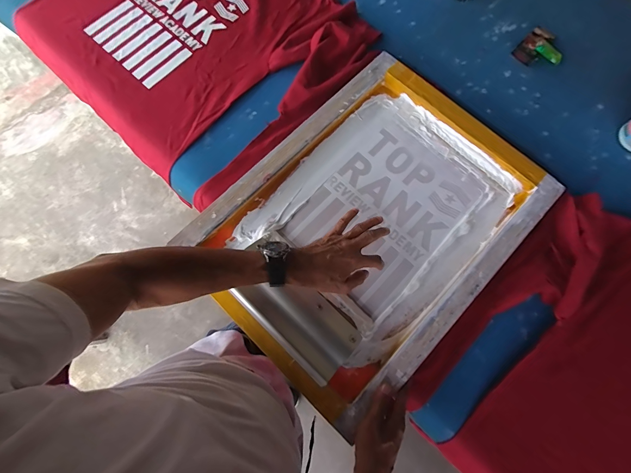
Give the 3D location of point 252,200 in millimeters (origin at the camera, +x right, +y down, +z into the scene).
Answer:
(-125, -70, 598)

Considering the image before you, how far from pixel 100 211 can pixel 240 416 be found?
5.300ft

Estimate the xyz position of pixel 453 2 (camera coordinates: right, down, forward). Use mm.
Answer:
(338, -574, 745)

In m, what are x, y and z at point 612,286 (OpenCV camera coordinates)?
(0.548, 0.092, 0.561)

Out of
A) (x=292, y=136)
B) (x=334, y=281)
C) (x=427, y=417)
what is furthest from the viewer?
(x=292, y=136)

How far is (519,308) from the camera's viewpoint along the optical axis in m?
0.559

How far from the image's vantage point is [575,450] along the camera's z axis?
509 mm

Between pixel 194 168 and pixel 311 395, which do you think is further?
pixel 194 168

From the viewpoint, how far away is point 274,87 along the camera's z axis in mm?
674

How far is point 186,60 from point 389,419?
83.2 centimetres

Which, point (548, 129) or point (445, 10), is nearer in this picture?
point (548, 129)

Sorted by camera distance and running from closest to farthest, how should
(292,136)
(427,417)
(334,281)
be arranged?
(334,281) → (427,417) → (292,136)

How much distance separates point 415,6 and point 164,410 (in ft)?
3.071

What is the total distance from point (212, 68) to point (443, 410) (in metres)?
0.832

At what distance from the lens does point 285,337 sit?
503 millimetres

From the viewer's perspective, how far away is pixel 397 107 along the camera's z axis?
66.1cm

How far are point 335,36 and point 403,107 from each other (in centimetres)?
21.5

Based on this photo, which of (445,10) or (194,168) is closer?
(194,168)

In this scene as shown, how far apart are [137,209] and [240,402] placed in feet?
4.900

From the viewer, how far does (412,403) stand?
0.519 m

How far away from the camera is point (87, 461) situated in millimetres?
184

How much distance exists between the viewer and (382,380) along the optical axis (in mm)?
493

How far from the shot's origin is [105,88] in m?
0.680
